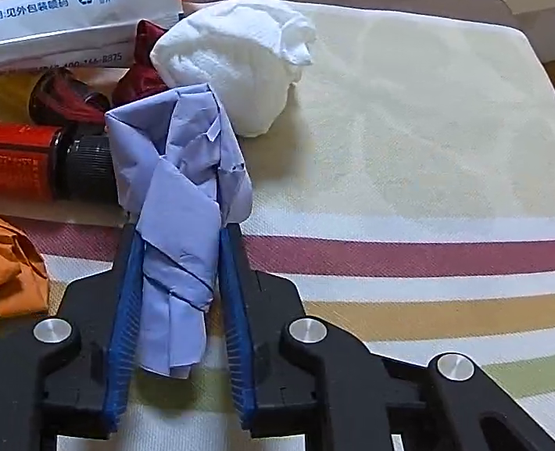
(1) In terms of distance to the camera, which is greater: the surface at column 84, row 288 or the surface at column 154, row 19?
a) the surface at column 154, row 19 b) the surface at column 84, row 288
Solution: a)
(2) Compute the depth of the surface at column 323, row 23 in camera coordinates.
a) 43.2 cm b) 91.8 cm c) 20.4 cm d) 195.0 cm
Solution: c)
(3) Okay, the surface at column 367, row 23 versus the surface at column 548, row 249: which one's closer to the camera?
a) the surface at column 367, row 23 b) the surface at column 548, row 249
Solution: b)
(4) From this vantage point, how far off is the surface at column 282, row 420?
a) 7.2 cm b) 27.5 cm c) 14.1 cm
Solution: a)
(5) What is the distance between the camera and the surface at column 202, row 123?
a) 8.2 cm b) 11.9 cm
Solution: b)
